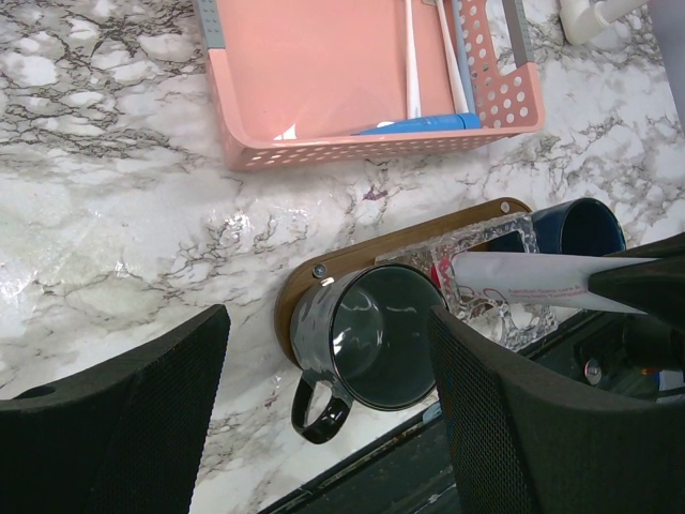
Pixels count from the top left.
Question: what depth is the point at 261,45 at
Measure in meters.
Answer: Approximately 0.356 meters.

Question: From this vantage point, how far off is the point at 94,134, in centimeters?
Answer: It's about 29.8 centimeters away.

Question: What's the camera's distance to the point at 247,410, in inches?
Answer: Maybe 12.9 inches.

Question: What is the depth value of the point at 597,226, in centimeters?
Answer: Looks like 38.3 centimeters.

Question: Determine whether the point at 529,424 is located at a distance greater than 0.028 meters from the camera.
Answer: yes

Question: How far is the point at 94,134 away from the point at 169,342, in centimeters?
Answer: roughly 25.9 centimeters

